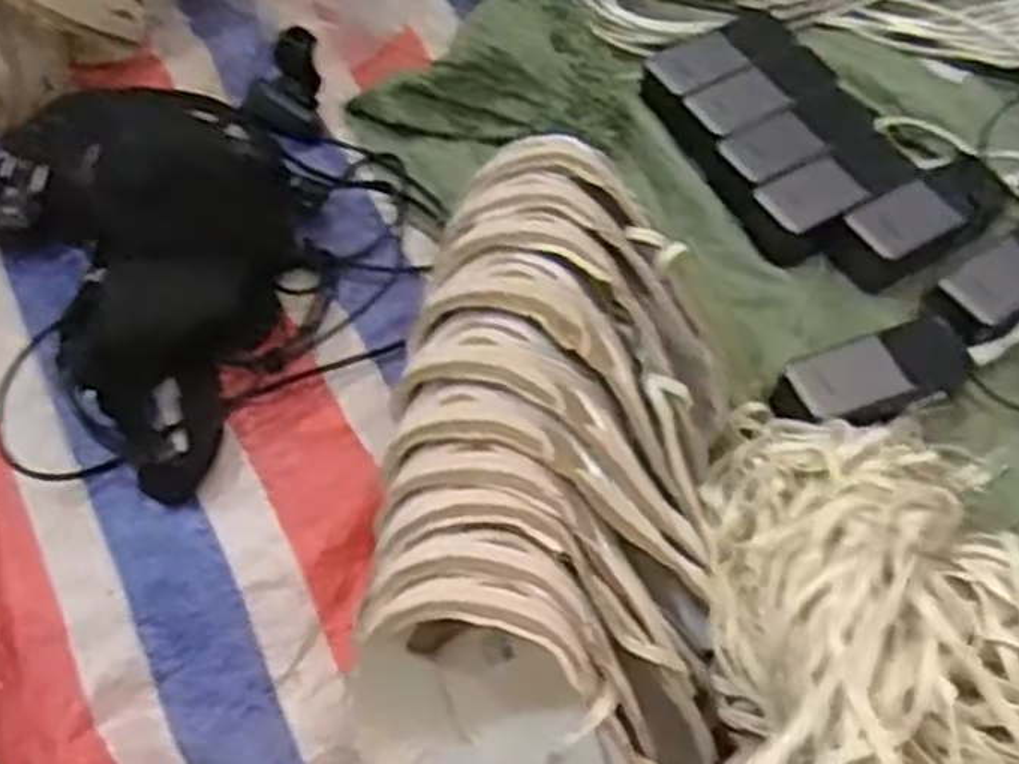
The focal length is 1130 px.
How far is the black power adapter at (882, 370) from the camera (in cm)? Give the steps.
Edge pixels: (775, 412), (966, 346)
Physical span ≈ 14.3 cm
Span in the image = sqrt((966 - 775)^2 + (412 - 346)^2) = 202 px
Depth = focal length * physical span / span in the image = 1130 * 14.3 / 202 = 80.0 cm
